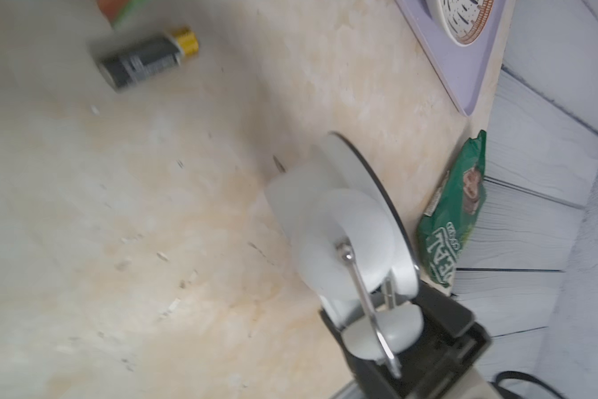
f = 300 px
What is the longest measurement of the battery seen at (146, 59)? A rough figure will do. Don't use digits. five centimetres
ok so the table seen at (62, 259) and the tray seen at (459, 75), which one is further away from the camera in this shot the tray
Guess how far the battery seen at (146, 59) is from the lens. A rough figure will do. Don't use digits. fifteen centimetres
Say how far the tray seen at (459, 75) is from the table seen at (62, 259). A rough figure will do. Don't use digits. forty-nine centimetres
